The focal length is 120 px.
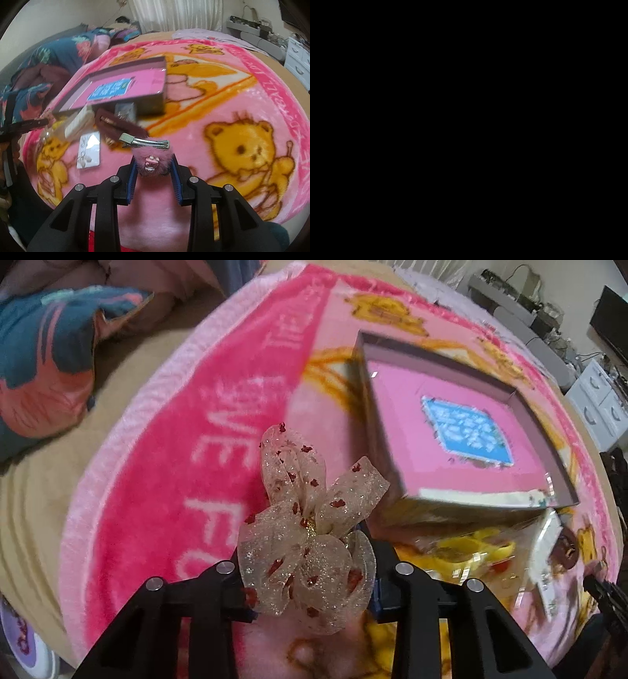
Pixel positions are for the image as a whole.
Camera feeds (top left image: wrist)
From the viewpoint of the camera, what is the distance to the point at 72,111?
211 millimetres

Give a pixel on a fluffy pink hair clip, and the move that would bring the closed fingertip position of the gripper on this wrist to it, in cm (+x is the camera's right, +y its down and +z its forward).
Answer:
(152, 161), offset (-0.3, -0.6, -2.4)

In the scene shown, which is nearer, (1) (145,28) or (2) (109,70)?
(2) (109,70)

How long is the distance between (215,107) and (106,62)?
0.603 m

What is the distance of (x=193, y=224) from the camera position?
0.042 metres

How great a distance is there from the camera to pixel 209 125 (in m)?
0.169

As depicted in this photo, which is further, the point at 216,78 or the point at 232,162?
the point at 216,78

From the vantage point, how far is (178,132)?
171mm

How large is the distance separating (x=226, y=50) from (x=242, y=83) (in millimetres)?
376

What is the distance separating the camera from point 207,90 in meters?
0.229

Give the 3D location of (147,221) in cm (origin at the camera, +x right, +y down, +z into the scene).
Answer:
(-0.7, 10.9, 10.7)

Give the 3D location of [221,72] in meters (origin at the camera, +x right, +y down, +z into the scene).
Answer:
(0.195, -0.158, 0.275)

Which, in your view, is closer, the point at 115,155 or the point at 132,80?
the point at 115,155

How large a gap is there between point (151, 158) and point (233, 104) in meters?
0.193

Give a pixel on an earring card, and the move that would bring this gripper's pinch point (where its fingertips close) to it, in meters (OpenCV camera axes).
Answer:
(89, 150), offset (-0.100, -0.002, 0.031)

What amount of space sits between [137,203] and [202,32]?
4.954 ft

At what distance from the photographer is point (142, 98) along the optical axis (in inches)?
7.15

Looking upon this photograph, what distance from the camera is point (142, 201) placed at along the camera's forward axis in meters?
0.119

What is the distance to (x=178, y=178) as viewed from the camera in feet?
0.256

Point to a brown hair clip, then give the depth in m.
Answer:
(120, 126), 0.161 m
